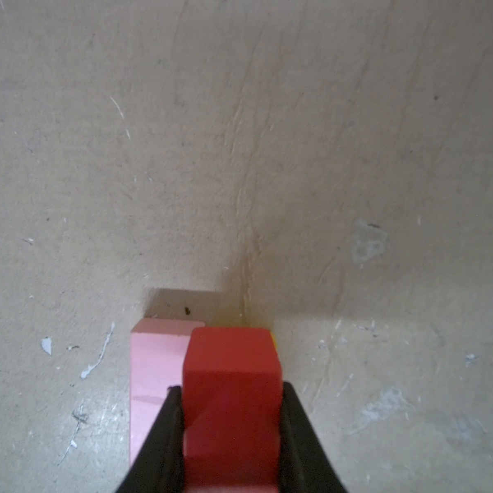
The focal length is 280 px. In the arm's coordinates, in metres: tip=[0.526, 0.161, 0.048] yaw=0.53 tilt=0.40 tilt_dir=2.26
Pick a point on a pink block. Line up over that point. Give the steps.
Pink block: at (158, 336)
Going straight down, the gripper lands at: (221, 403)
Gap right in the image: about -0.027 m
Gap up in the image: about 0.015 m
Image right, in the arm's axes = (cos(yaw), sin(yaw)) = (cos(0.53), sin(0.53)) = (0.863, 0.506)
Image up, in the arm's axes = (-sin(yaw), cos(yaw)) = (-0.506, 0.863)
Move = gap right * image right + gap up * image up = -0.027 * (0.863, 0.506) + 0.015 * (-0.506, 0.863) = (-0.031, -0.001) m
Goal = tip + move = (0.526, 0.161) + (-0.031, -0.001) = (0.495, 0.160) m
Length of the move = sqrt((-0.031)^2 + (-0.001)^2) = 0.031 m
Lined up already (within 0.02 m)? 0.031 >= 0.02, so no
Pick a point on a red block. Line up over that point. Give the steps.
Red block: at (232, 375)
Going straight down, the gripper lands at: (221, 403)
Gap right in the image: about 0.004 m
Gap up in the image: about 0.016 m
Image right, in the arm's axes = (cos(yaw), sin(yaw)) = (cos(0.53), sin(0.53)) = (0.863, 0.506)
Image up, in the arm's axes = (-sin(yaw), cos(yaw)) = (-0.506, 0.863)
Move = gap right * image right + gap up * image up = 0.004 * (0.863, 0.506) + 0.016 * (-0.506, 0.863) = (-0.005, 0.016) m
Goal = tip + move = (0.526, 0.161) + (-0.005, 0.016) = (0.521, 0.177) m
Length of the move = sqrt((-0.005)^2 + 0.016^2) = 0.017 m
Lined up already (within 0.02 m)? 0.017 < 0.02, so yes
